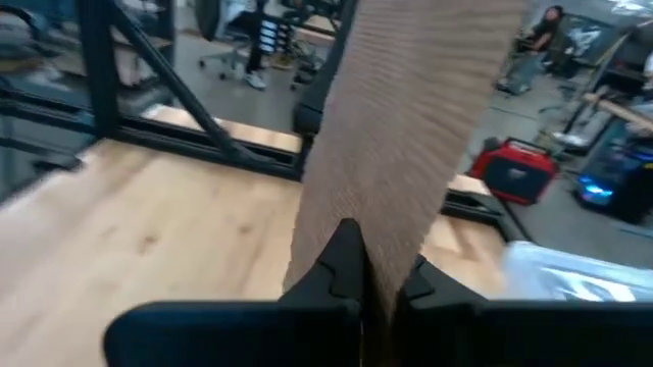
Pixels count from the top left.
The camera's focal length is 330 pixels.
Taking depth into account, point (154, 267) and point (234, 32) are 3190 millimeters apart.
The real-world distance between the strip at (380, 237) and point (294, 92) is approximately 3328 millimeters.
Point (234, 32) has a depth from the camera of 3108 millimeters.
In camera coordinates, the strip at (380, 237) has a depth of 83 millimeters.
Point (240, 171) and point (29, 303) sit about 328 millimeters from each other.
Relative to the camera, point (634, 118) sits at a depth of 2466 millimeters.
